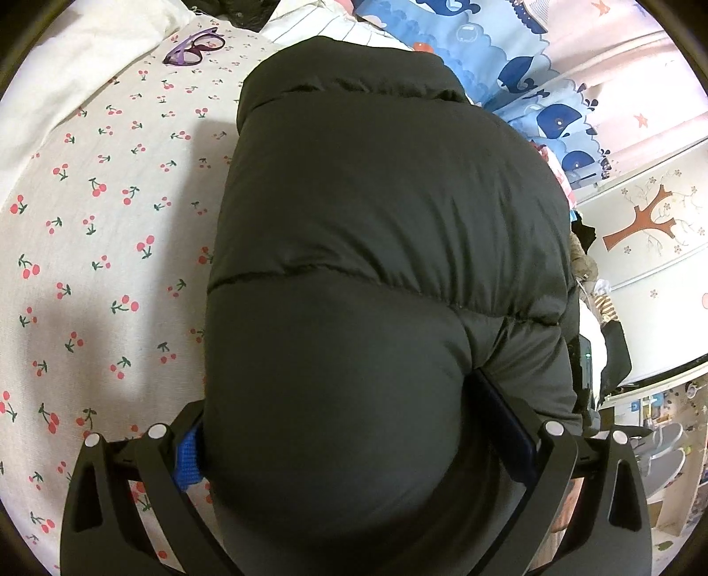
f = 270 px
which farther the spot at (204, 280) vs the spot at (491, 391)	the spot at (204, 280)
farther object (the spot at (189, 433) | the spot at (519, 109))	the spot at (519, 109)
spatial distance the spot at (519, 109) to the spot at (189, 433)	127.3 centimeters
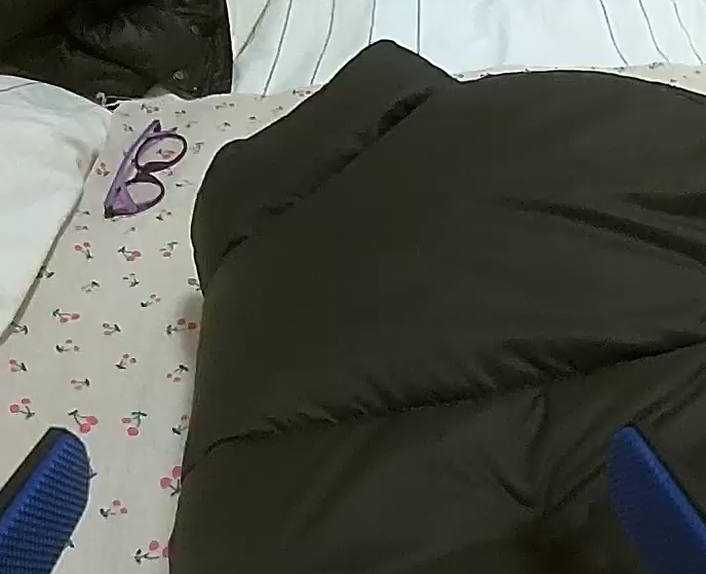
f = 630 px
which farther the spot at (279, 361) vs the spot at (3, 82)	the spot at (3, 82)
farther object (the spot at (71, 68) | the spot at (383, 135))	the spot at (71, 68)
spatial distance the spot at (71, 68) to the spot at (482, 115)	53.0 centimeters
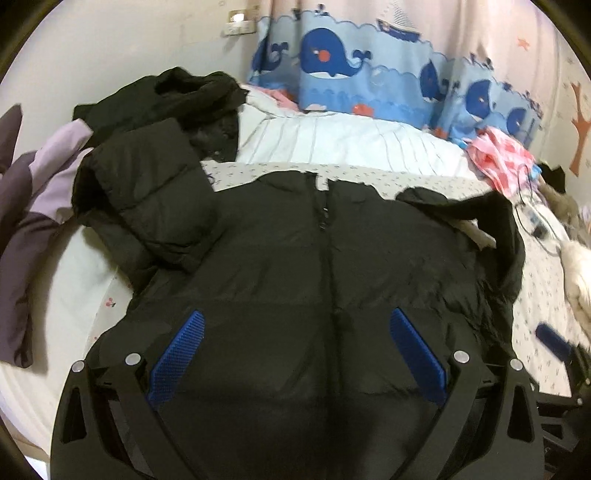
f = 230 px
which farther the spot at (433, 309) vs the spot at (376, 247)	the spot at (376, 247)
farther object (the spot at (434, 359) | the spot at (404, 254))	the spot at (404, 254)
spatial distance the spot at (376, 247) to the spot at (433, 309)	11.8 centimeters
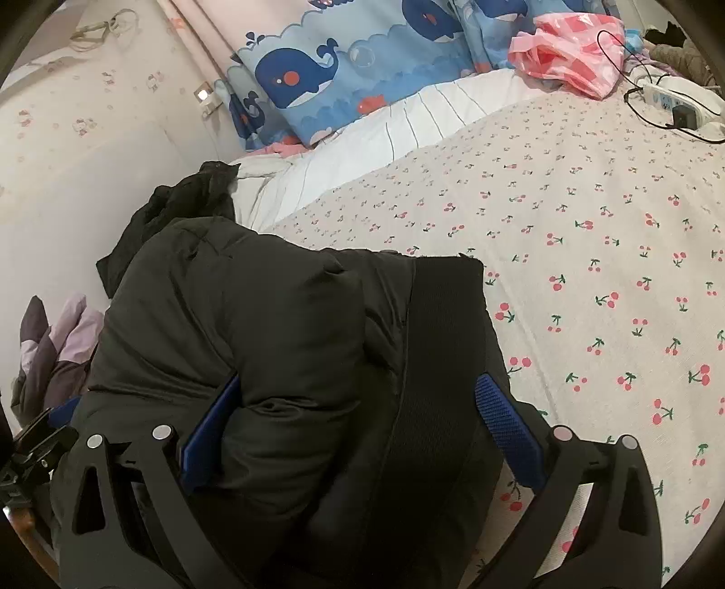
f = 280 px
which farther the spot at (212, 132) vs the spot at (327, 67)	the spot at (212, 132)
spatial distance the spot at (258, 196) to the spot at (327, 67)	48.7 centimeters
